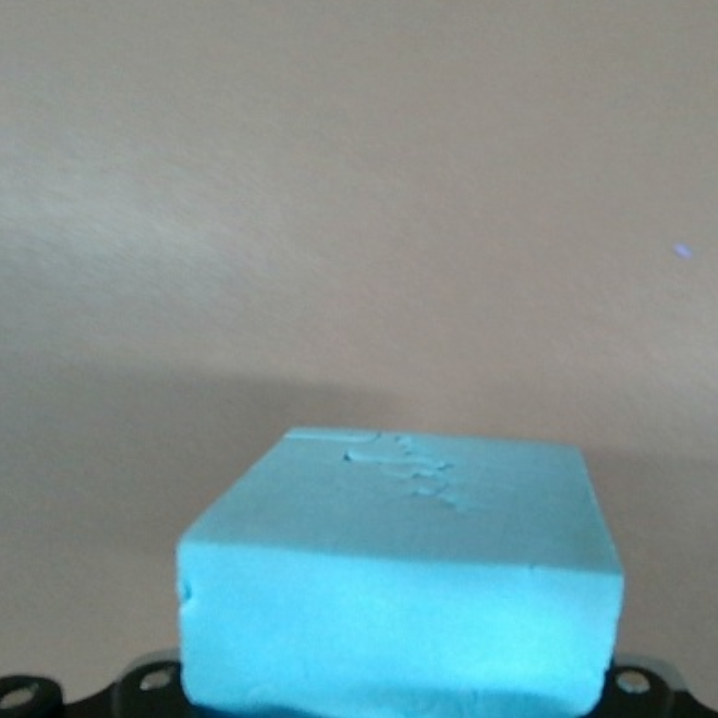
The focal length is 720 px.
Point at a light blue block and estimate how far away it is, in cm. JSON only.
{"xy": [416, 588], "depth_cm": 9.6}
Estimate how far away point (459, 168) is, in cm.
24.7
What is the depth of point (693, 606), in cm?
25.5
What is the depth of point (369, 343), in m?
0.25
